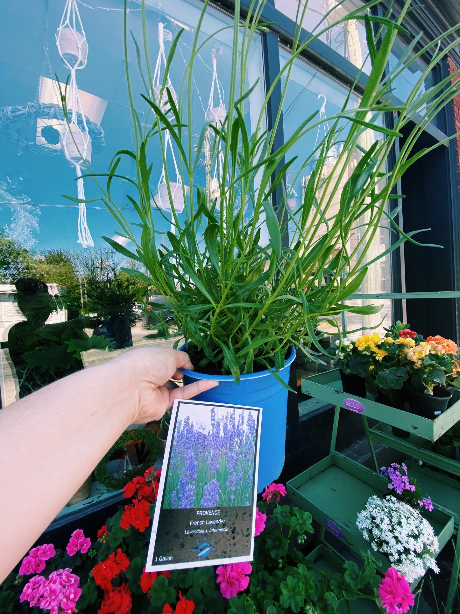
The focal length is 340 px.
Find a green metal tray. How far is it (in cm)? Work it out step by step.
Pixel: (348, 498)
Edges: (289, 480), (448, 540)
Apparent span = √((448 - 289)² + (540 - 480)²) = 170 px
Real span ≈ 41.4 cm
Depth = focal length × real span / apparent span = 340 × 41.4 / 170 = 82.8 cm
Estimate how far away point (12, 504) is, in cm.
31.6
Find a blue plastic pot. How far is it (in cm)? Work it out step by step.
Pixel: (255, 397)
Edges: (184, 345), (283, 465)
Apparent span = √((283 - 184)² + (465 - 345)²) = 156 px
Real span ≈ 20.3 cm
Depth = focal length × real span / apparent span = 340 × 20.3 / 156 = 44.2 cm
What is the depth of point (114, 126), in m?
0.967
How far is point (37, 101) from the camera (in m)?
0.854
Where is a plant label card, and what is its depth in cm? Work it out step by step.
Pixel: (207, 487)
Edges: (191, 567), (222, 404)
Apparent span = √((222 - 191)² + (567 - 404)²) = 166 px
Real span ≈ 18.4 cm
Depth = focal length × real span / apparent span = 340 × 18.4 / 166 = 37.7 cm
